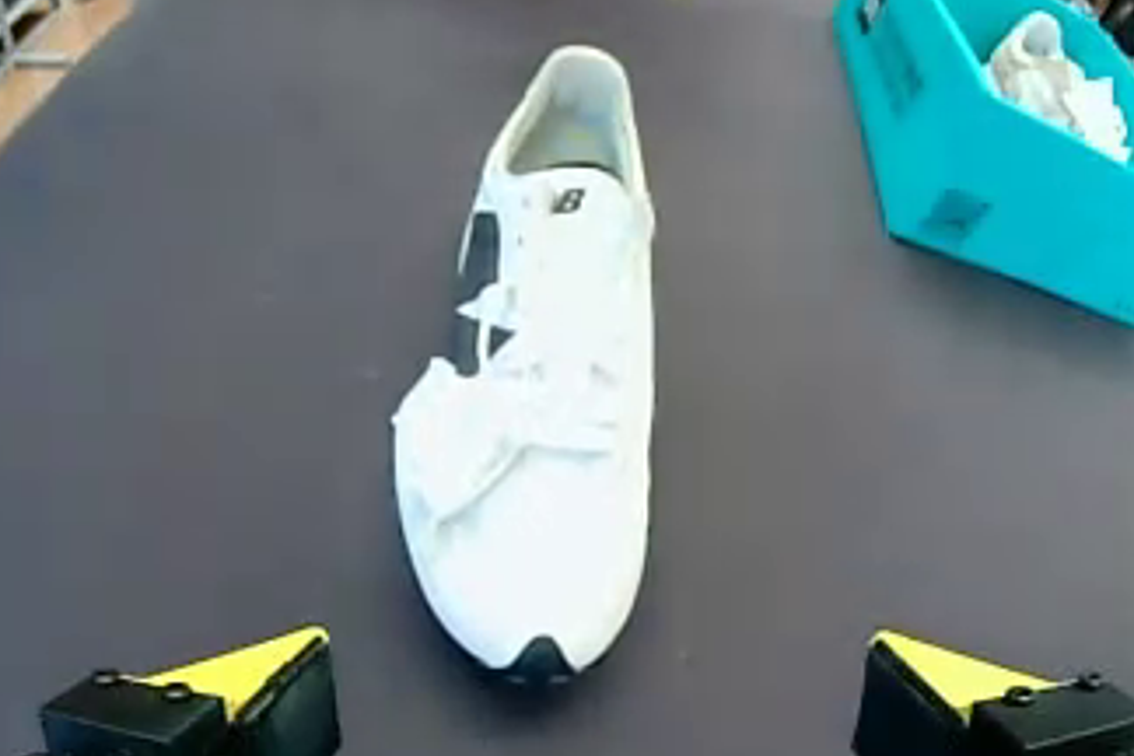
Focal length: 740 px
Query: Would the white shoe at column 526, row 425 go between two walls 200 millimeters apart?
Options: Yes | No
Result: Yes
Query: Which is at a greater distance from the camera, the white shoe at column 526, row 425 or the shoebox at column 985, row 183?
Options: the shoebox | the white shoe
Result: the shoebox
